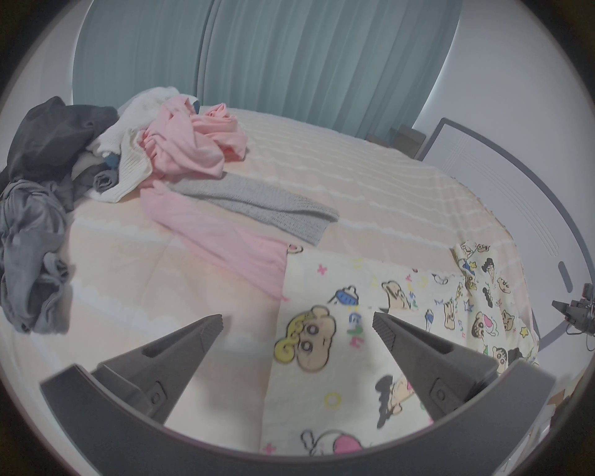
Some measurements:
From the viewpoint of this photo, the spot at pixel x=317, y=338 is 105 millimeters away.
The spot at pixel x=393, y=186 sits 417 millimeters from the camera.
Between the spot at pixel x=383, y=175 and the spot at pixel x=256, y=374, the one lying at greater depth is the spot at pixel x=383, y=175.
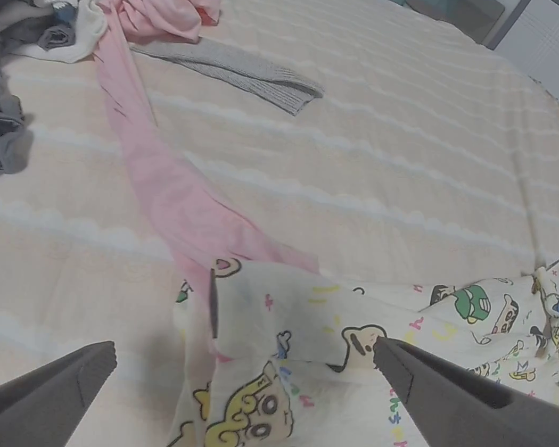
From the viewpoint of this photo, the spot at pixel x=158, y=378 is 138 millimeters away.
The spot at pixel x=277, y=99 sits 288 millimeters from the camera.
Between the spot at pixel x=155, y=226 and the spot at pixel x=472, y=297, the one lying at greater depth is the spot at pixel x=472, y=297.
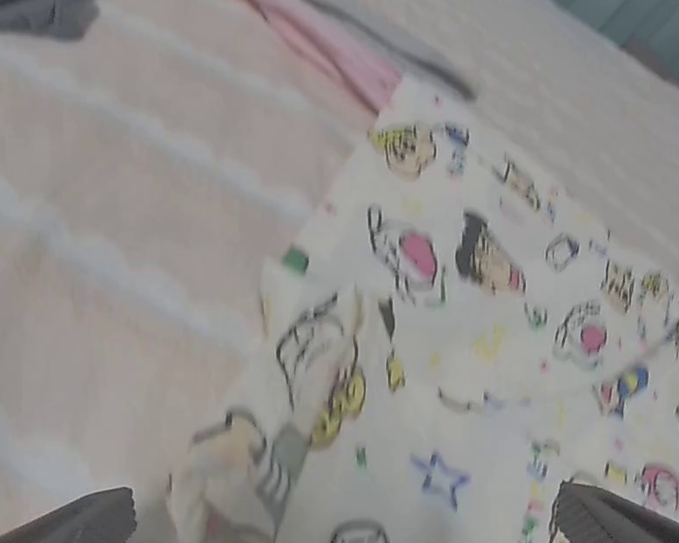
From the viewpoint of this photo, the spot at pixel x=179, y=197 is 201 millimeters away.
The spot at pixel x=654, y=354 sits 302 millimeters from the camera.
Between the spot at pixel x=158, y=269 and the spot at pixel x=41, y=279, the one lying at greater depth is the spot at pixel x=158, y=269.
